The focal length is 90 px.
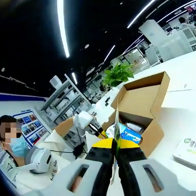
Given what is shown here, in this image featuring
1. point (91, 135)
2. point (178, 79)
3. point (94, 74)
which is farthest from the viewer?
point (94, 74)

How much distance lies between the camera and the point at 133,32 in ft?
12.220

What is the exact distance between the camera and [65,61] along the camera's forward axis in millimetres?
3208

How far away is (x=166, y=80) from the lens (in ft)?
0.667

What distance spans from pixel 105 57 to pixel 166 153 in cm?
540.1

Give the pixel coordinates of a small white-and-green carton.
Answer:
[193,153]

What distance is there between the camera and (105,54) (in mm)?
4799

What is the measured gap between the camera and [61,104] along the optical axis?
3.901 m

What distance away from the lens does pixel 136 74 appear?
4.368 feet

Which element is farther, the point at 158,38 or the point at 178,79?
the point at 158,38

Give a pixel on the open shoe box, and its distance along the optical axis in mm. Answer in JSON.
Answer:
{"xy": [142, 100], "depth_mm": 305}

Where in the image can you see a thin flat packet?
[116,135]

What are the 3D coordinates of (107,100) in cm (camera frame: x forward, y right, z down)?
(131.6, 14.1, 3.4)

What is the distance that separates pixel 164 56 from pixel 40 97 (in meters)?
4.396

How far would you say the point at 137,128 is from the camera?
30.1cm

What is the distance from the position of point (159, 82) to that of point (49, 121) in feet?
10.289

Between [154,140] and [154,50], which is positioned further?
[154,50]

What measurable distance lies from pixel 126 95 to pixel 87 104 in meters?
2.300

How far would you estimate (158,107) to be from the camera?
0.190 metres

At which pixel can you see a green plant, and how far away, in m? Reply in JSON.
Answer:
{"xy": [117, 74], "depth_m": 0.828}

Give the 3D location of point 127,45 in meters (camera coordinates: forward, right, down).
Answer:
(4.314, 1.663, -3.226)
